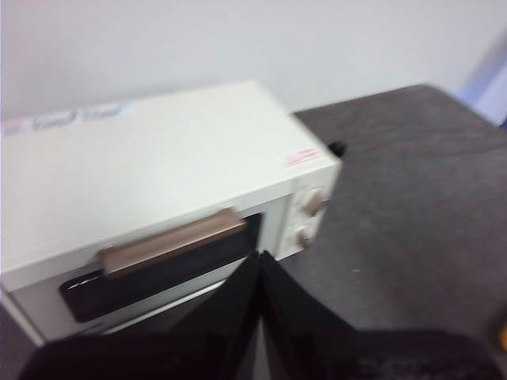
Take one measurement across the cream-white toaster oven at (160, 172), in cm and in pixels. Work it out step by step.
True size ≈ 27.1 cm
Endpoints: (147, 98), (183, 301)
Apparent size = √((183 − 147)² + (301 − 98)²) = 206 px
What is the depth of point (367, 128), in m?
0.848
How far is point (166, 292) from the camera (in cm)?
44.2
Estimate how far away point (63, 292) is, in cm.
33.8
